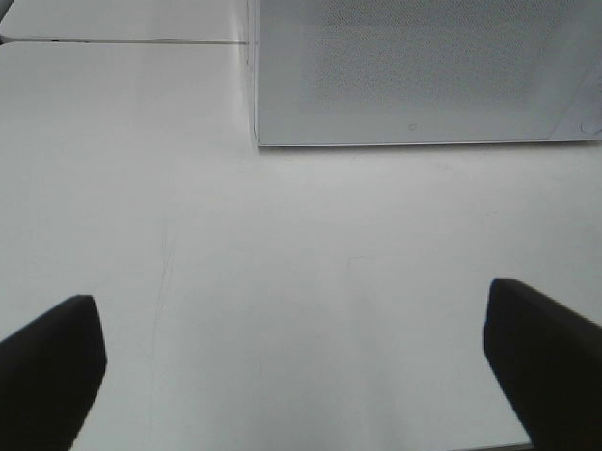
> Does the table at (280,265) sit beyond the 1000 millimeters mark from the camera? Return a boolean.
False
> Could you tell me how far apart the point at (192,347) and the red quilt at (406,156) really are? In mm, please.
Not in frame.
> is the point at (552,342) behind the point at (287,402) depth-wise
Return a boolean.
False
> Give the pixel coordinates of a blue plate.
No blue plate in this image.
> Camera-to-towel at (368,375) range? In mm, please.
Can't see any towel.
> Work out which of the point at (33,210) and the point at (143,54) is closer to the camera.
point at (33,210)
